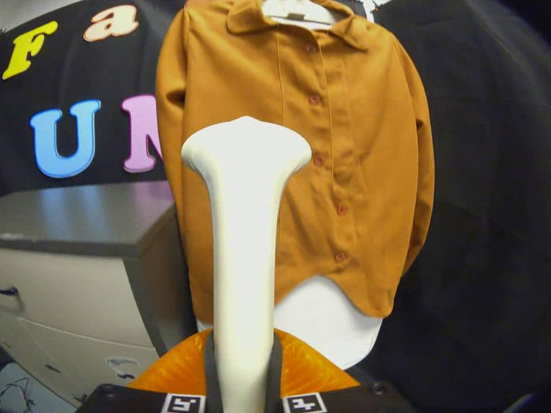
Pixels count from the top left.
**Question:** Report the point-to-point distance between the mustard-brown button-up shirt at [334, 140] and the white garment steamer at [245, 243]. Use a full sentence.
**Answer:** The real-world distance between the mustard-brown button-up shirt at [334, 140] and the white garment steamer at [245, 243] is approximately 304 mm.

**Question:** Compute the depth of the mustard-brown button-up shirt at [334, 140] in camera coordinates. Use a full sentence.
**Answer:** As far as I can tell, the mustard-brown button-up shirt at [334, 140] is 370 mm from the camera.

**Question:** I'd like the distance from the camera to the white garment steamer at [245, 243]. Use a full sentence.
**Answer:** The white garment steamer at [245, 243] lies at roughly 118 mm from the camera.

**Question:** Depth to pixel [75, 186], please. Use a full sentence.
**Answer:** The distance between the camera and pixel [75, 186] comes out to 753 mm.

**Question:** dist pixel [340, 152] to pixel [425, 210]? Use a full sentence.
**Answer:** Pixel [340, 152] and pixel [425, 210] sit about 233 mm from each other.

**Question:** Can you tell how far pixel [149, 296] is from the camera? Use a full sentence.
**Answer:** As far as I can tell, pixel [149, 296] is 224 mm from the camera.

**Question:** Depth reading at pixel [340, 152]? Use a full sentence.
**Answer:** The camera depth at pixel [340, 152] is 375 mm.

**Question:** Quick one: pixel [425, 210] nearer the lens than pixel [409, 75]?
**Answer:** no

